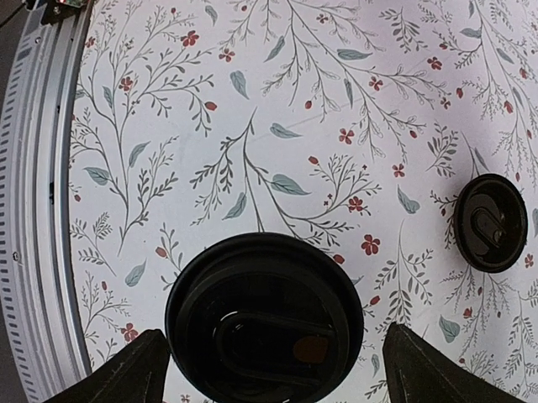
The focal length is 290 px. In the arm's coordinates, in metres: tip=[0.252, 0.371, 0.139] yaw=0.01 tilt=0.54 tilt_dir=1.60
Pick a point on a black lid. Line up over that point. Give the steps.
Black lid: at (264, 321)
Going straight down, the gripper lands at: (274, 332)
Offset right in the image: about -0.004 m
Offset up in the image: about 0.006 m
Image right, in the arm's axes = (cos(yaw), sin(yaw)) = (cos(0.01), sin(0.01)) = (1.000, 0.010)
Image up, in the arm's axes = (-sin(yaw), cos(yaw)) = (-0.010, 1.000)
Move = offset right * image right + offset up * image up = -0.004 * (1.000, 0.010) + 0.006 * (-0.010, 1.000) = (-0.004, 0.006) m
Target = tip + move = (0.252, 0.371) + (-0.004, 0.006) = (0.248, 0.377) m
Distance to move = sqrt((-0.004)^2 + 0.006^2) = 0.007 m
Lined up before the move (within 0.02 m)? 0.007 < 0.02, so yes
